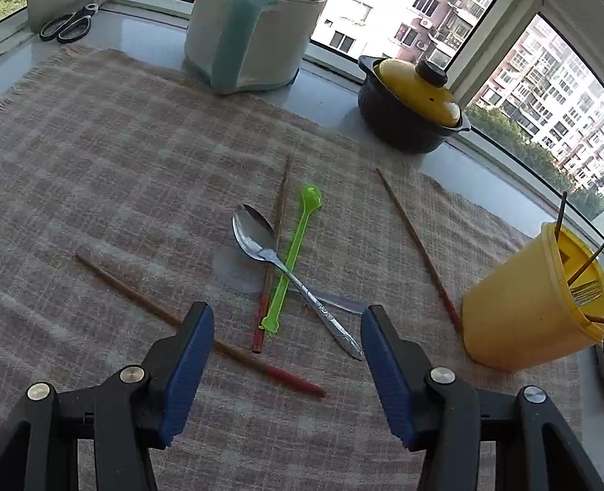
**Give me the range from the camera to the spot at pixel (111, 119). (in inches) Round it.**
About 12 inches from the camera.

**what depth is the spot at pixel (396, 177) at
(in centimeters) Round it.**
The spot at pixel (396, 177) sits about 42 centimeters away.

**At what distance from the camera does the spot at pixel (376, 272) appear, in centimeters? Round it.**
About 32 centimeters.

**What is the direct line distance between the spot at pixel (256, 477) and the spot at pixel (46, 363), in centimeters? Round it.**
Around 17 centimeters.

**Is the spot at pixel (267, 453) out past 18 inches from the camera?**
No

